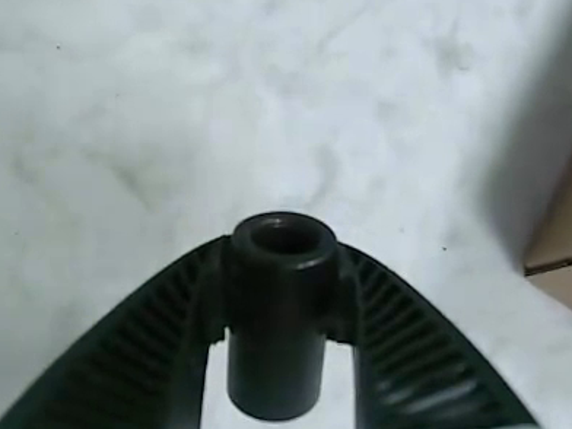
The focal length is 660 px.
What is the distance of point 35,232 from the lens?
18.0 cm

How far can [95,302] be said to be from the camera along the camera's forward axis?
0.178m

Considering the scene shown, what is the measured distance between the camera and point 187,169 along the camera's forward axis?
18.9 cm

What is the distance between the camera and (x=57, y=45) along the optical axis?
0.192 metres

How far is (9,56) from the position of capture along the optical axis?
0.190 metres

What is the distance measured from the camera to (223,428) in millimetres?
175

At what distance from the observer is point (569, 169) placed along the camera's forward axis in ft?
0.667

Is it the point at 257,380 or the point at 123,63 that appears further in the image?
the point at 123,63

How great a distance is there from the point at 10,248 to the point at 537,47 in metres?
0.172

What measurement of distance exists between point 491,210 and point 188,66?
101 millimetres

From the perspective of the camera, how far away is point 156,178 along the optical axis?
18.7 centimetres

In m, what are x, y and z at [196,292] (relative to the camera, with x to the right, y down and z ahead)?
(-0.016, 0.013, 0.116)

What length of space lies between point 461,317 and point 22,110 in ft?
0.450

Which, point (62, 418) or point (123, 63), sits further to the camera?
point (123, 63)

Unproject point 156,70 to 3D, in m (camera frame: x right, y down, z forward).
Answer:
(-0.038, -0.043, 0.194)

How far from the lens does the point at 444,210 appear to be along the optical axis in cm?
19.6

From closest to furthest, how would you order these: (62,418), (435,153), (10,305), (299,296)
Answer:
(62,418)
(299,296)
(10,305)
(435,153)

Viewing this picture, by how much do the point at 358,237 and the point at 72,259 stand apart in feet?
0.257

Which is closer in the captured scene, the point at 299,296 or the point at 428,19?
the point at 299,296

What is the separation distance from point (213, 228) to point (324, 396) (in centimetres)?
5.5

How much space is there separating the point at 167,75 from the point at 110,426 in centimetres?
12.8

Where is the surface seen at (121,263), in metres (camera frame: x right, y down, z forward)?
(-0.044, 0.013, 0.181)

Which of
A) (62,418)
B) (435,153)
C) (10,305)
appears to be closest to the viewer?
(62,418)
